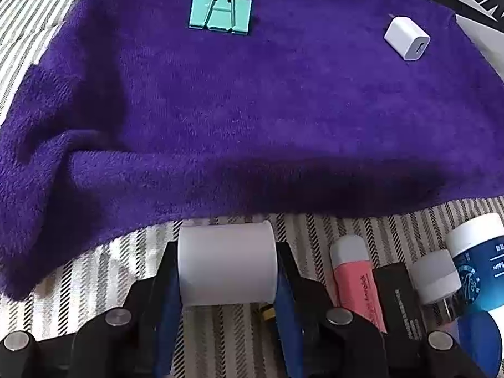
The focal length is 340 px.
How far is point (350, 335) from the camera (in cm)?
7.0
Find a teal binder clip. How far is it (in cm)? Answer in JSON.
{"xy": [218, 12], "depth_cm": 21.9}
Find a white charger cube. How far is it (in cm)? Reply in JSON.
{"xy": [405, 37], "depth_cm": 23.9}
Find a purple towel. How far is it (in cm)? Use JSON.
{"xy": [143, 119], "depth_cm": 17.2}
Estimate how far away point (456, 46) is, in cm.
25.8
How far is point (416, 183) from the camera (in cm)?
14.6
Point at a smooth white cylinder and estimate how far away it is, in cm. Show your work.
Position in the image: (227, 265)
Edges: (178, 267), (277, 260)
Apparent span = sqrt((277 - 178)^2 + (267 - 260)^2) = 99 px
Real span ≈ 3.1 cm
Distance = focal length * real span / apparent span = 340 * 3.1 / 99 = 10.6 cm
